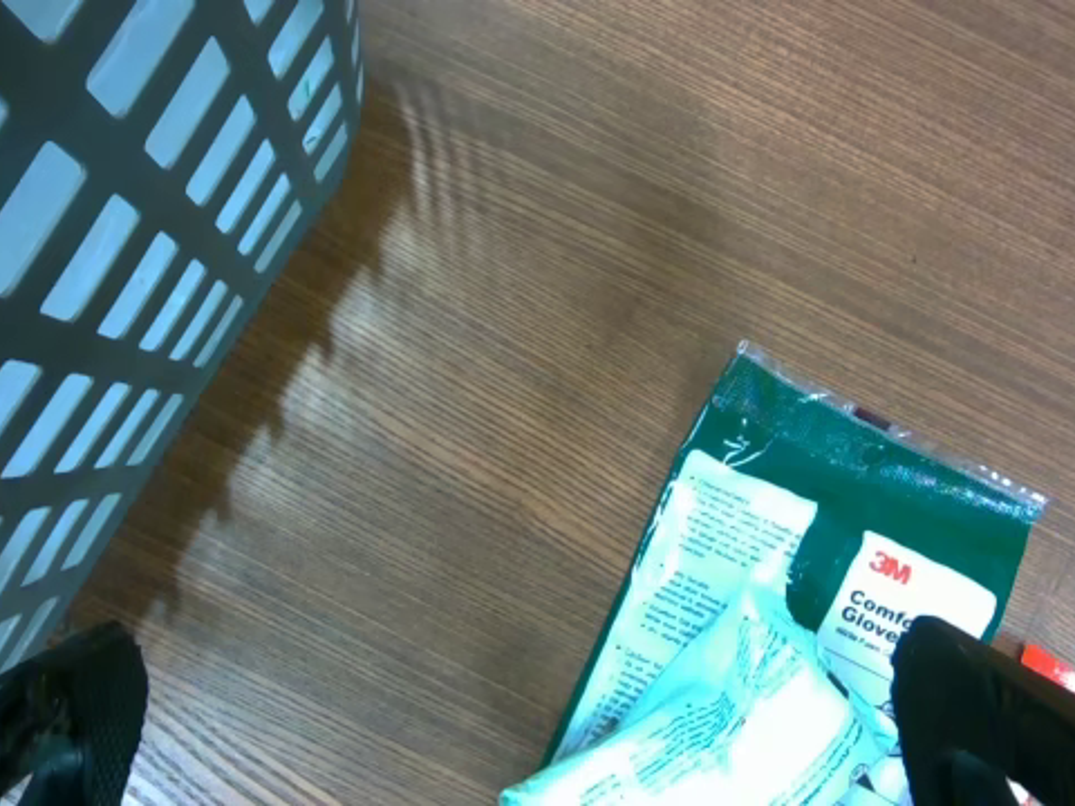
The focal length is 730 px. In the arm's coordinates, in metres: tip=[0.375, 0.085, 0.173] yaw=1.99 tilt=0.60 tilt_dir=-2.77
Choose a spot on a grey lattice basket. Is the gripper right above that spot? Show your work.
Grey lattice basket: pixel (77, 153)
Going straight down, the gripper lands at: (503, 560)
Gap right in the picture ≈ -0.074 m
Gap up in the picture ≈ 0.077 m
Picture right, in the arm's axes = (cos(yaw), sin(yaw)) = (cos(1.99), sin(1.99)) = (-0.407, 0.913)
Picture up, in the arm's axes = (-sin(yaw), cos(yaw)) = (-0.913, -0.407)
Move = gap right × picture right + gap up × picture up = -0.074 × (-0.407, 0.913) + 0.077 × (-0.913, -0.407) = (-0.040, -0.099) m
Target = tip + move = (0.375, 0.085) + (-0.040, -0.099) = (0.335, -0.014) m
Length of the move = √((-0.040)² + (-0.099)²) = 0.107 m
Lined up (within 0.02 m)? 0.107 ≥ 0.02, so no
